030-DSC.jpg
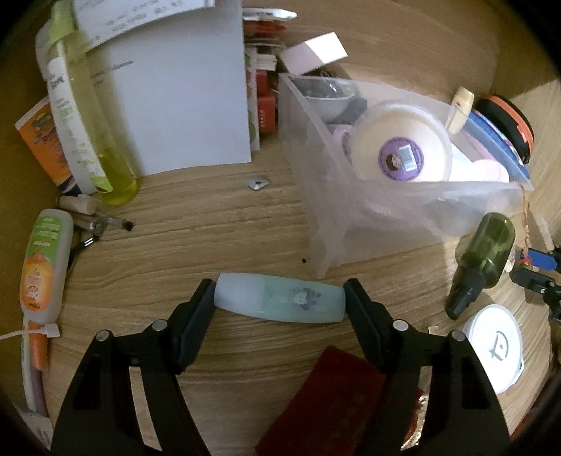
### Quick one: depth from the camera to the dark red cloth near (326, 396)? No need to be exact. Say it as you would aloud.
nine centimetres

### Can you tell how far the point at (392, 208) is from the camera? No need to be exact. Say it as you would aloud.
eight centimetres

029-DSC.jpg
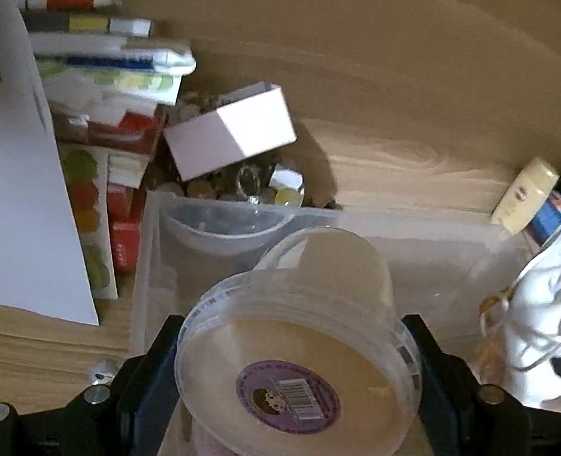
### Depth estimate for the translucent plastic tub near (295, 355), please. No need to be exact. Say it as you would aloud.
eight centimetres

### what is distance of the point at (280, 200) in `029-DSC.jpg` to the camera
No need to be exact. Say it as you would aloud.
twenty-four centimetres

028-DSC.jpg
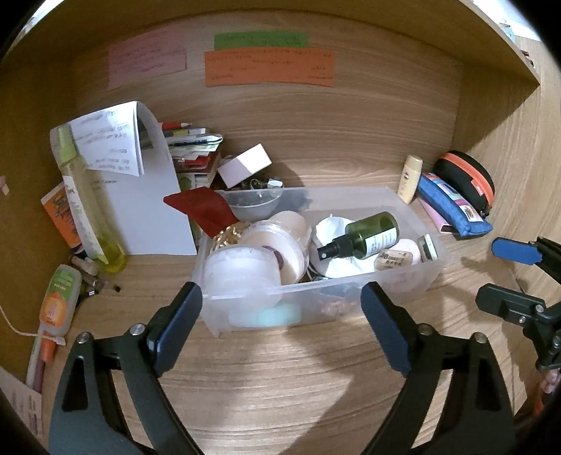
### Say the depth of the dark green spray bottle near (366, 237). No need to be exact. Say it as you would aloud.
twenty-one centimetres

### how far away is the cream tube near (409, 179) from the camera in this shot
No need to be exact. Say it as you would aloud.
thirty-seven centimetres

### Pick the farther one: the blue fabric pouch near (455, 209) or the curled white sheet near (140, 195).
the blue fabric pouch

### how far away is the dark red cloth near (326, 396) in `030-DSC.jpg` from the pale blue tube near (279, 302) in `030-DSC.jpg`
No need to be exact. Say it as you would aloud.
six centimetres

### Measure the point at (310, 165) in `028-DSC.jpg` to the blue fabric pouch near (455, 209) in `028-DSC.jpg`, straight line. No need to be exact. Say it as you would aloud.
twenty-eight centimetres

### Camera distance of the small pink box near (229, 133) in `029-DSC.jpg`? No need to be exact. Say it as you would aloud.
twenty centimetres

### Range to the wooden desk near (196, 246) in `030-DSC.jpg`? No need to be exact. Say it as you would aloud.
fifteen centimetres

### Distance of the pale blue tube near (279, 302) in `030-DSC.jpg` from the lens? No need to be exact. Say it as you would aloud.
eleven centimetres

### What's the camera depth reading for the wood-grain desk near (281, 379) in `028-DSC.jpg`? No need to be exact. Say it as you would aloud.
sixteen centimetres

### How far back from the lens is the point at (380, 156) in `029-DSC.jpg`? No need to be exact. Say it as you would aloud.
thirty-two centimetres

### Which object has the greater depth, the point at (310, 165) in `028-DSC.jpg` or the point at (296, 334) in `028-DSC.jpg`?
the point at (310, 165) in `028-DSC.jpg`

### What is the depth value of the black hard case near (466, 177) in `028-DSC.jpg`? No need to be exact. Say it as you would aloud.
twenty-nine centimetres

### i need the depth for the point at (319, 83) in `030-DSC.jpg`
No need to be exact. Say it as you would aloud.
seventeen centimetres

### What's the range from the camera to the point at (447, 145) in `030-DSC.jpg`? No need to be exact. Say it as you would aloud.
ten centimetres

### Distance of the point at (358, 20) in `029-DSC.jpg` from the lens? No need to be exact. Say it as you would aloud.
twenty-three centimetres

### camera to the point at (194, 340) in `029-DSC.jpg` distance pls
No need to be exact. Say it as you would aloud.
eight centimetres

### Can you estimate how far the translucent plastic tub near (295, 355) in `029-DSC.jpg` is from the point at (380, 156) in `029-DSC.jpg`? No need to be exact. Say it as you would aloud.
twenty-eight centimetres

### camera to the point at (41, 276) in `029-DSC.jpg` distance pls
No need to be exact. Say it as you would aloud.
seventeen centimetres

